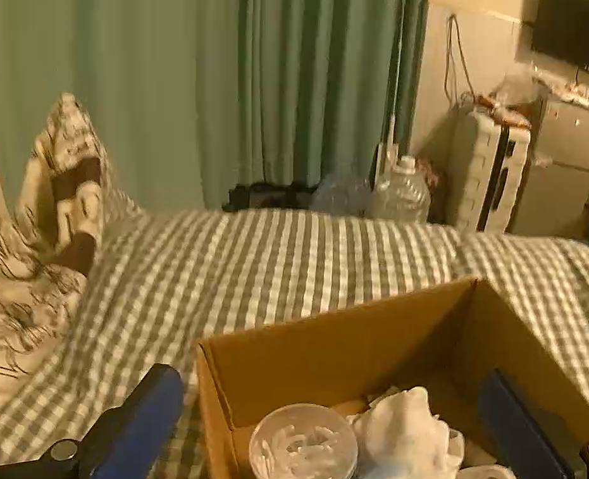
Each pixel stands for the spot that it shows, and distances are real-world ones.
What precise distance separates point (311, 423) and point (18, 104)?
2.305ft

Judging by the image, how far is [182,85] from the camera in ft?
3.987

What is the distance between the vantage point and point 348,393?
0.295 meters

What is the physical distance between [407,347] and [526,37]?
6.604 feet

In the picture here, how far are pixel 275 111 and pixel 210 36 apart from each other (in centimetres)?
67.4

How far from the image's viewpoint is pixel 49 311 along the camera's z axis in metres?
0.283

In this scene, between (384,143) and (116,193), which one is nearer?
(116,193)

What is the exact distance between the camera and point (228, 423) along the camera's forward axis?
27.2cm

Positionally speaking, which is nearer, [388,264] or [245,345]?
[245,345]

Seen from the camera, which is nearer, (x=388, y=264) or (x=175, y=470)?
(x=175, y=470)

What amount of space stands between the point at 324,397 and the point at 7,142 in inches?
25.12

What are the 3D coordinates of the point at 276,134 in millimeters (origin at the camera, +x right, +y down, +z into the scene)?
(-107, -577, 2094)

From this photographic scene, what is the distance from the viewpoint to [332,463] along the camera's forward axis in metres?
0.182

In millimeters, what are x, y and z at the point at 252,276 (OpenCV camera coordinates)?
(-46, 40, 419)

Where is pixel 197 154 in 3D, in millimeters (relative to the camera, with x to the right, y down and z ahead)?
(-378, -329, 1448)

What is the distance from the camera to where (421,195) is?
1451 mm

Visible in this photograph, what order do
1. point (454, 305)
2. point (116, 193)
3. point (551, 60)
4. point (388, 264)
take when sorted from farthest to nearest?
point (551, 60)
point (116, 193)
point (388, 264)
point (454, 305)

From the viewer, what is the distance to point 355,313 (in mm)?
254

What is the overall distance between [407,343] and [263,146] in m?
1.961

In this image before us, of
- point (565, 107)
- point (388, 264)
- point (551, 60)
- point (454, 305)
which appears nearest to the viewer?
point (454, 305)

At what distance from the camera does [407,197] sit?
1.436 metres

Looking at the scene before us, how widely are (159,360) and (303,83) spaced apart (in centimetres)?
187.6

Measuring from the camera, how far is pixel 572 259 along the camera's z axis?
43.0cm
